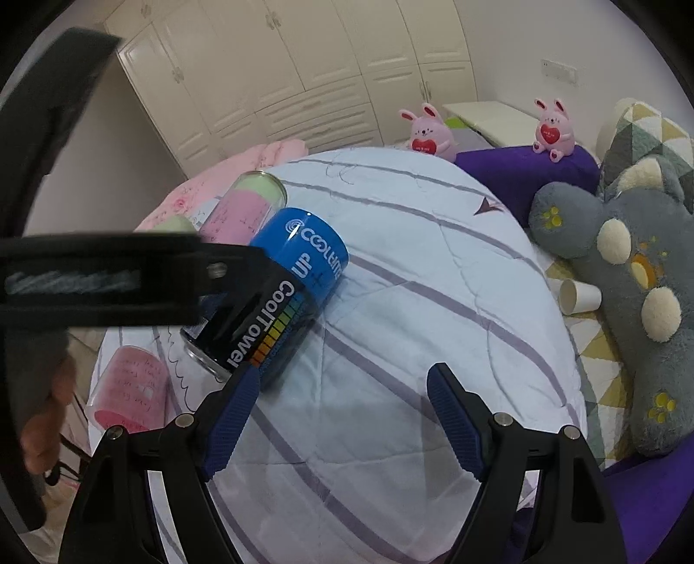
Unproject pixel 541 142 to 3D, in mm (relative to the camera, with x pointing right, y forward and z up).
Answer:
(502, 446, 390)

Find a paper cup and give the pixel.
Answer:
(579, 297)

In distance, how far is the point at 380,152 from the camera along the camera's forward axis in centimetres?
33.0

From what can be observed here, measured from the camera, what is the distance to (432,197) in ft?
0.752

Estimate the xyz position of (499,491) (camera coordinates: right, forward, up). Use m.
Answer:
(0.038, 0.044, -0.047)

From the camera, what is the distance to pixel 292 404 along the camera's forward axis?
0.484 feet

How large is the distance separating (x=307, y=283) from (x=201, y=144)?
2.241m

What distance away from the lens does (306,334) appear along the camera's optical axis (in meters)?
0.178

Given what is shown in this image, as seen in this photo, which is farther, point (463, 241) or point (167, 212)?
point (167, 212)

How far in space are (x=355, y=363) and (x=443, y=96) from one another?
6.753 ft

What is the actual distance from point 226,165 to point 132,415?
4.858 feet

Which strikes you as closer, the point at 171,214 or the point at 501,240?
the point at 501,240

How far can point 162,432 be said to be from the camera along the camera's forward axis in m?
0.063

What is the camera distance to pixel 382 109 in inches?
60.32

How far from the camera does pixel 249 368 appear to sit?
108 millimetres

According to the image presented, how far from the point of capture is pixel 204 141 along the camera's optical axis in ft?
5.416

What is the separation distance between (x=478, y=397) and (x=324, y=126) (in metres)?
2.019

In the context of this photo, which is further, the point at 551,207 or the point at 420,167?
the point at 551,207
